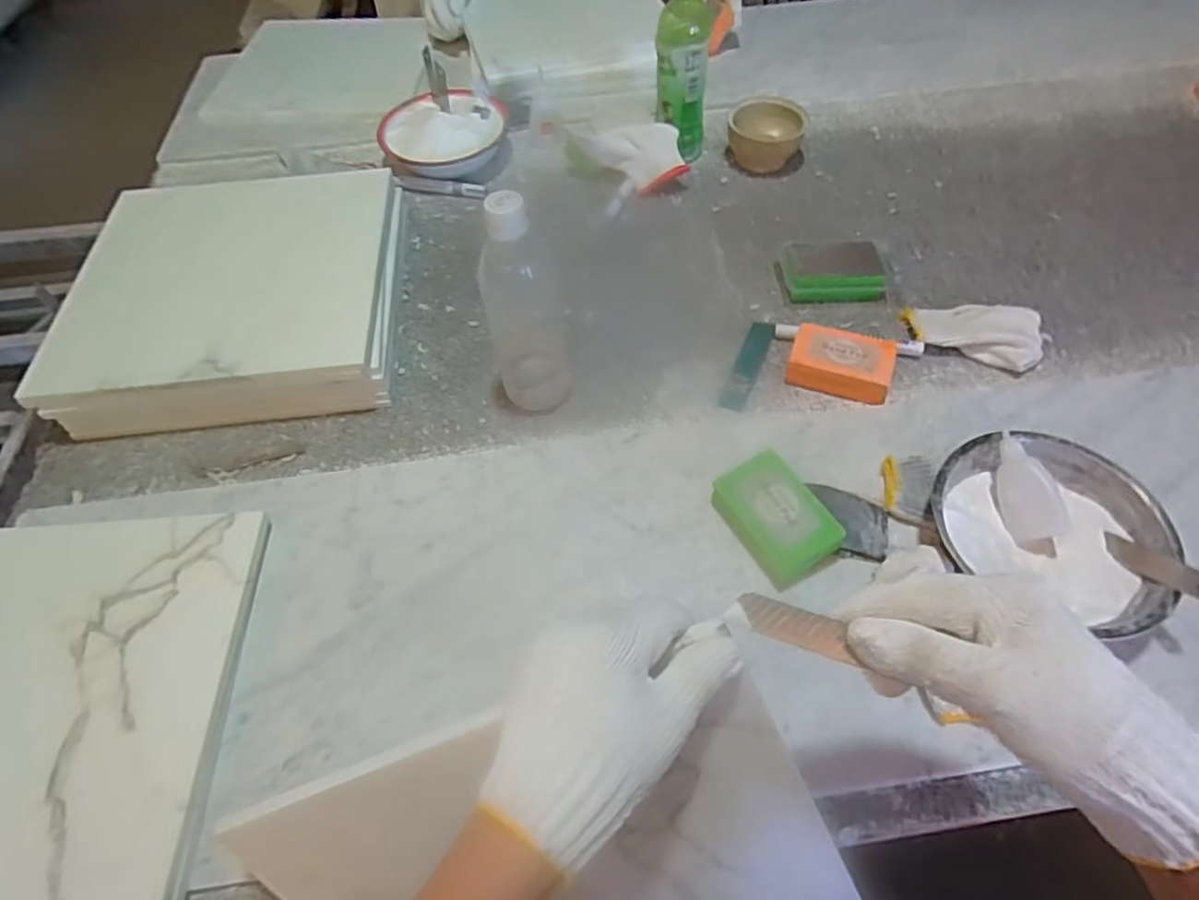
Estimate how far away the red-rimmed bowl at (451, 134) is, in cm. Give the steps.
Endpoints: (376, 132), (506, 132)
Real span ≈ 16.9 cm
Apparent span = 506 − 376 = 130 px
Focal length ≈ 640 px
Distance from the camera = focal length × real span ÷ apparent span = 640 × 16.9 ÷ 130 = 83.2 cm
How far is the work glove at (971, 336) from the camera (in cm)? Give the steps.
Endpoints: (905, 323), (1045, 337)
Real span ≈ 13.9 cm
Apparent span = √((1045 − 905)² + (337 − 323)²) = 141 px
Distance from the camera = focal length × real span ÷ apparent span = 640 × 13.9 ÷ 141 = 63.1 cm
